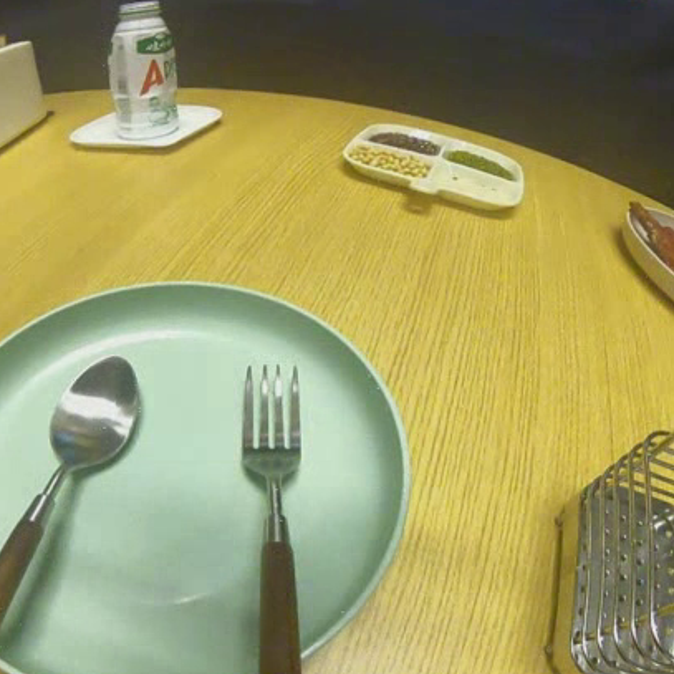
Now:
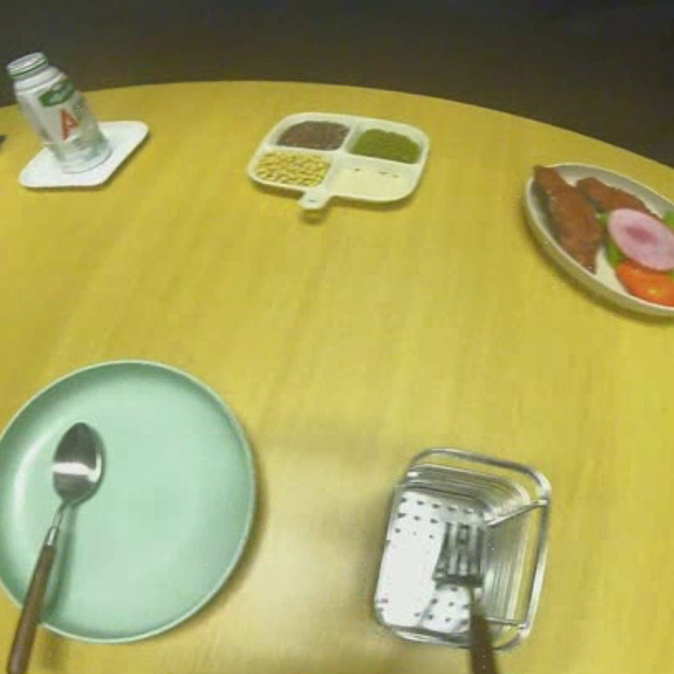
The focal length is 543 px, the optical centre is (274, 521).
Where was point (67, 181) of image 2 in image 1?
[126, 142]
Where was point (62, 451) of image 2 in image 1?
[81, 387]
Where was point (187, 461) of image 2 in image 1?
[276, 426]
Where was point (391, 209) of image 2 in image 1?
[495, 216]
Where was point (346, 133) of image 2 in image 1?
[438, 148]
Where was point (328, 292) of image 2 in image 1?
[446, 272]
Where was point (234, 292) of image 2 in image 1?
[332, 254]
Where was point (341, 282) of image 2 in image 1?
[459, 266]
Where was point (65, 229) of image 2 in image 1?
[116, 180]
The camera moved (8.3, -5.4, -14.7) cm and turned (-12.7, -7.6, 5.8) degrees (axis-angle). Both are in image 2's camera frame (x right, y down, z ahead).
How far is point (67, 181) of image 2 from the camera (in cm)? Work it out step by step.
Match in image 1: (126, 142)
Lens distortion: too large to triangulate
Depth: about 44.6 cm
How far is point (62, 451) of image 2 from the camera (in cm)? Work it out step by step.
Match in image 1: (81, 387)
Lens distortion: too large to triangulate
Depth: about 37.0 cm
